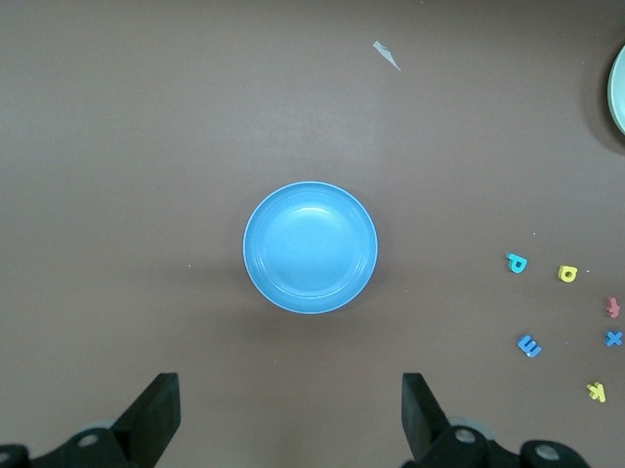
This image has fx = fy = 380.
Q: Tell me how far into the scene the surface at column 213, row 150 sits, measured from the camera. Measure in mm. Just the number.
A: 559
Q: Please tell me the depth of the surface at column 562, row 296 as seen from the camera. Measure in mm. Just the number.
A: 605
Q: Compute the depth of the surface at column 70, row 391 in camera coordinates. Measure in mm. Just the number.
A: 602
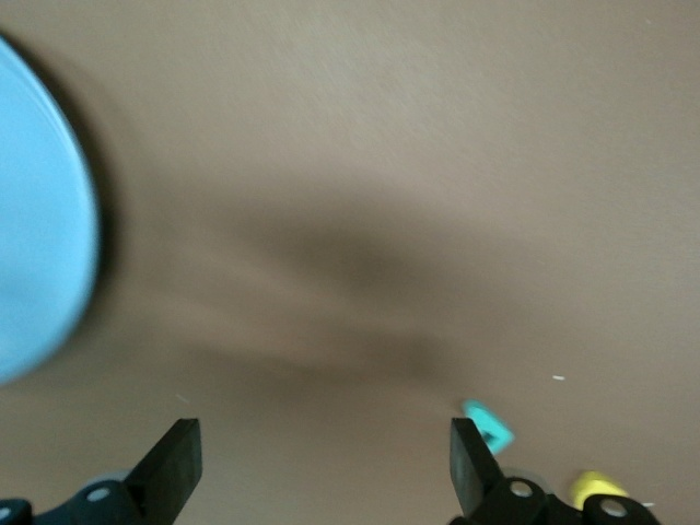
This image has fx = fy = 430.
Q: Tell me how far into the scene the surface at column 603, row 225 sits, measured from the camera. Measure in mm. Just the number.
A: 222
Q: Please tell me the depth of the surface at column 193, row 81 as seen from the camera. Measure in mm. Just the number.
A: 207
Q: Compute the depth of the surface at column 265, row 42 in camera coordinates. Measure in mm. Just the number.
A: 202
